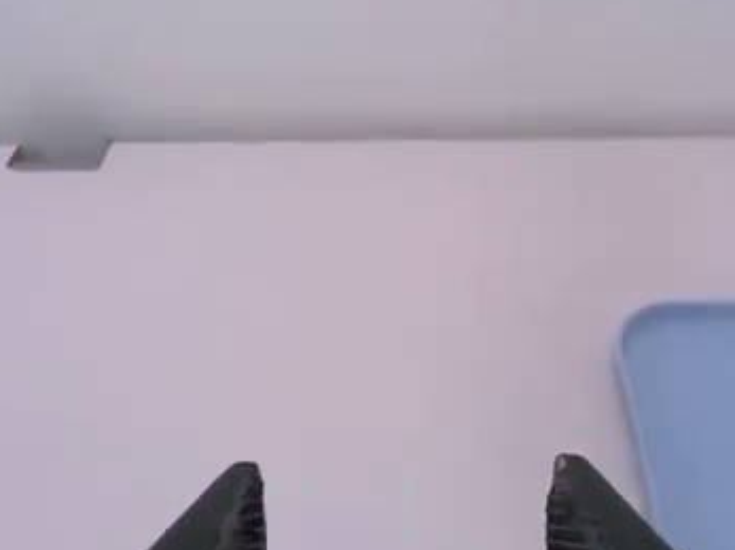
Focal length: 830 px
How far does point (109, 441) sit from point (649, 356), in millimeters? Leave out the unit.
267
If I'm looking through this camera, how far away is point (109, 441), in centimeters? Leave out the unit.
40.3
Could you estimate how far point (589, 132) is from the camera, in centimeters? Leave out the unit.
59.4
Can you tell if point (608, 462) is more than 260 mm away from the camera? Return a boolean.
True
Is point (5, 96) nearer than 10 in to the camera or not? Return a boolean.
False
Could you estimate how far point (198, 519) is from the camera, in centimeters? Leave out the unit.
8.0
